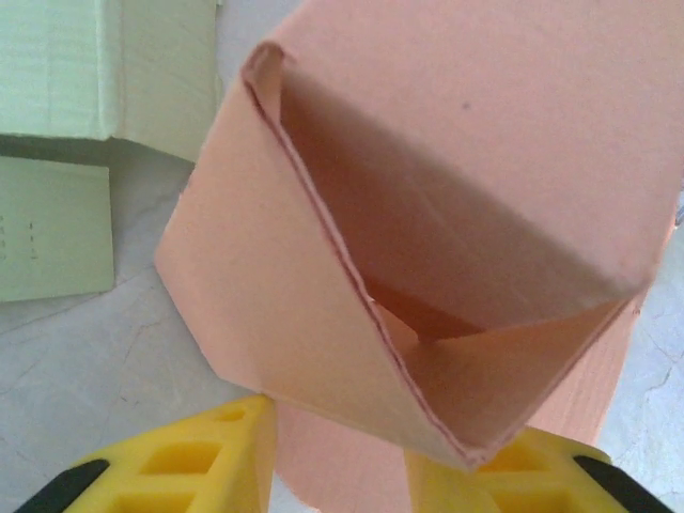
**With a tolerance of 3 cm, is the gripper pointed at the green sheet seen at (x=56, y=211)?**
Nope

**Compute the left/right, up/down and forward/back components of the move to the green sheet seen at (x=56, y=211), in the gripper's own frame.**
75 mm to the left; 35 mm up; 37 mm forward

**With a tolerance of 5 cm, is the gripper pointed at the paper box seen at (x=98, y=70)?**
Nope

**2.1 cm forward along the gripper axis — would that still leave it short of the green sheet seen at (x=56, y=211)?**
Yep

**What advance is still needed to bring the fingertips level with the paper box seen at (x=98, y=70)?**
43 mm

